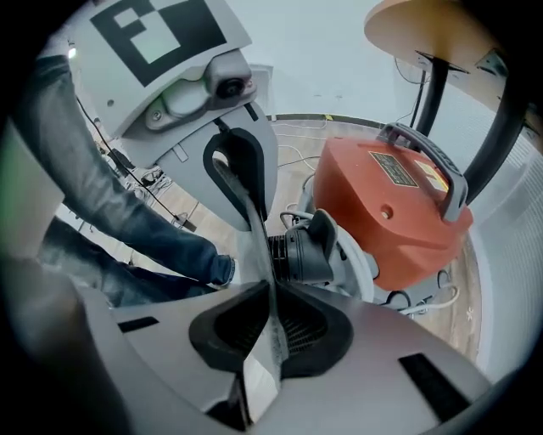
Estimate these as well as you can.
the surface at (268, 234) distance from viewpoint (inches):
22.8
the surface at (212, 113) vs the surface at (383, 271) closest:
surface at (212, 113)
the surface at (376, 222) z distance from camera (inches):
3.0
